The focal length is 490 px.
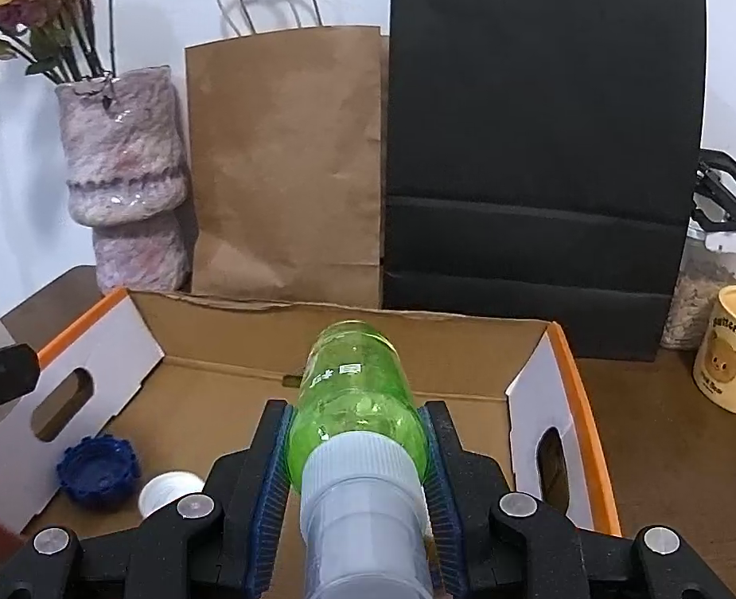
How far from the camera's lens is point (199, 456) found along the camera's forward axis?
0.962ft

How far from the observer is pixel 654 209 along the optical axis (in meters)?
0.334

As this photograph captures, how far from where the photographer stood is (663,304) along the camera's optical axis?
1.195 ft

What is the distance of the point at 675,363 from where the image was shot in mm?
379

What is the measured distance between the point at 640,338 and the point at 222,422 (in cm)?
34.8

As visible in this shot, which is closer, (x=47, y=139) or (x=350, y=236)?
(x=350, y=236)

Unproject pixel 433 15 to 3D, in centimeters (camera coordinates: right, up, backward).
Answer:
(4.9, 20.7, -31.3)

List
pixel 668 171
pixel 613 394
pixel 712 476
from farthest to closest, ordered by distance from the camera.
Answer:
pixel 613 394
pixel 668 171
pixel 712 476

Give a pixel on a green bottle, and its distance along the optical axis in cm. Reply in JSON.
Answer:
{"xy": [356, 405], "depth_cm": 10.2}

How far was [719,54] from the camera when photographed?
1.153 ft

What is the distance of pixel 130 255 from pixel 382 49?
12.43 inches

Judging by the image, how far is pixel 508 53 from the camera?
0.314 meters

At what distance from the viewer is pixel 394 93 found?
13.48 inches

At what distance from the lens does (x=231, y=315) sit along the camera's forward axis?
0.352 meters

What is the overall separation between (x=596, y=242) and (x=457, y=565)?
0.345m

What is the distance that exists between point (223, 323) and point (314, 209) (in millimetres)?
138

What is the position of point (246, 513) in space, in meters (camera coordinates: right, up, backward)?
(-0.020, -0.036, -0.074)
